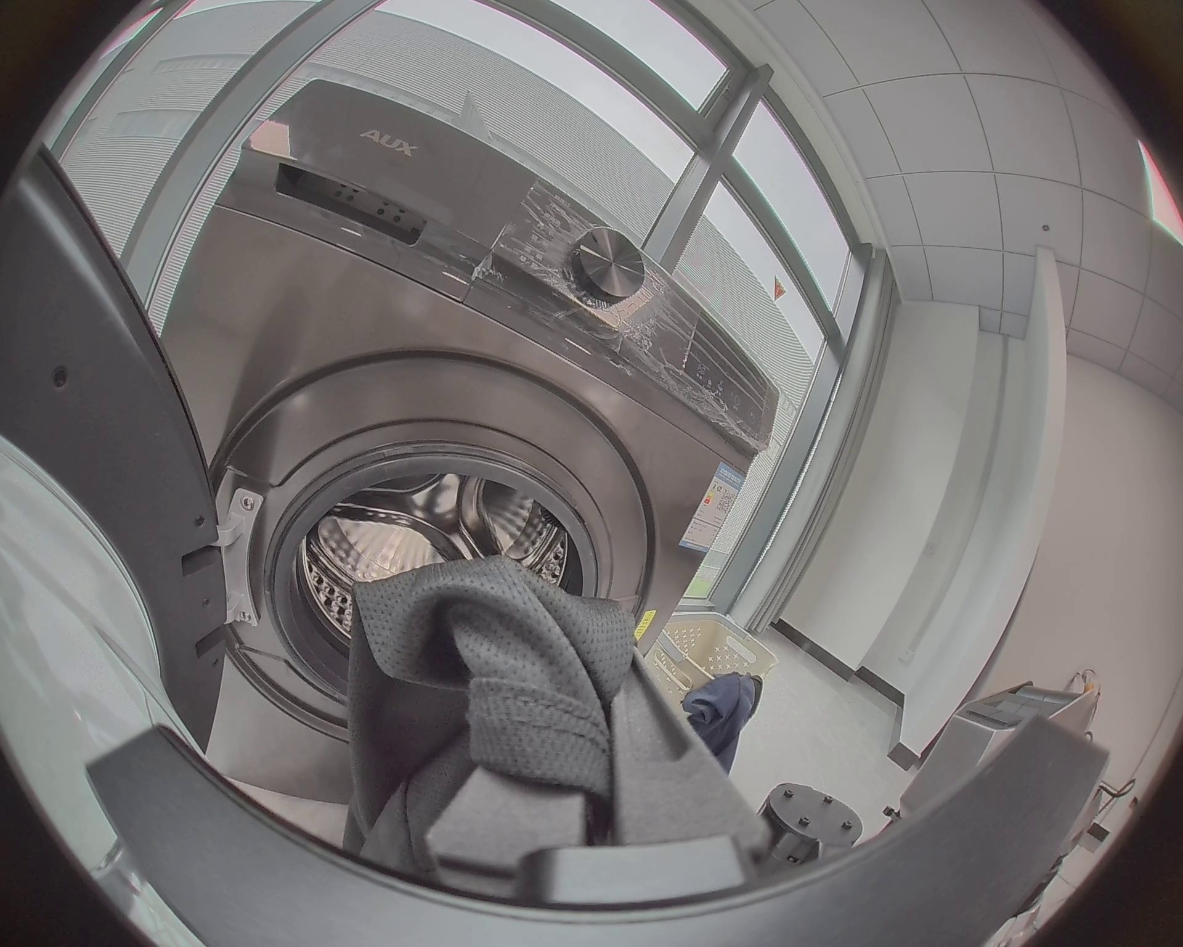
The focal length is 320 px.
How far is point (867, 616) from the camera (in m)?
1.576
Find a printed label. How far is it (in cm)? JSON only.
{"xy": [724, 488], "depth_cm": 38.2}
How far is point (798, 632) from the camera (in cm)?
187.6
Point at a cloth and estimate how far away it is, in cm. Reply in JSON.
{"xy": [721, 705], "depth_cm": 49.8}
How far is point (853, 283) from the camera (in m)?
1.644
